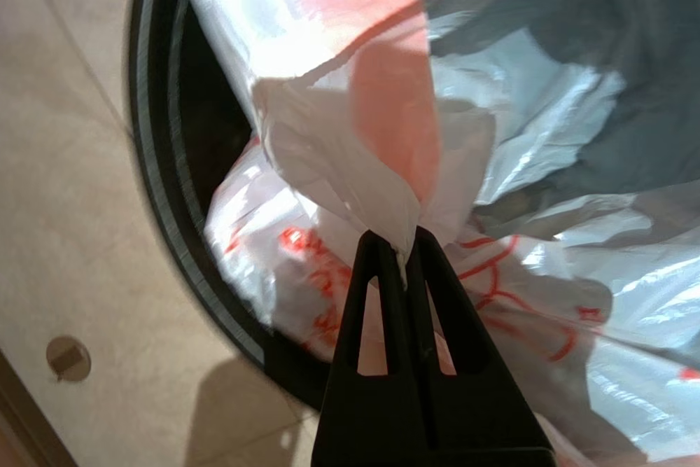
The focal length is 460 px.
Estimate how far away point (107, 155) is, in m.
0.47
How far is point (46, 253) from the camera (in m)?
0.51
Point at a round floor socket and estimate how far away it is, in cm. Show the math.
Pixel: (66, 352)
Edges: (57, 336), (79, 381)
Size in the image = sqrt((79 - 57)^2 + (381 - 336)^2) = 50 px
Real size ≈ 5.9 cm
Distance = focal length * real size / size in the image = 460 * 5.9 / 50 = 54.3 cm
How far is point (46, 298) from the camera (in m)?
0.52
